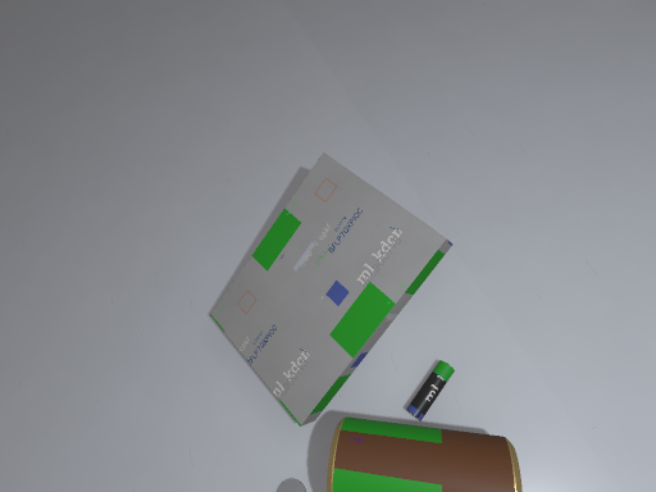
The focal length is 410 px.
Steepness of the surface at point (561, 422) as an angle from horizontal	0°
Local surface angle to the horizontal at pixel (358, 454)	14°
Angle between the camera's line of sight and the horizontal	59°
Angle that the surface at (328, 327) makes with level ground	23°
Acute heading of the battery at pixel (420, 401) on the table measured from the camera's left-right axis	50°
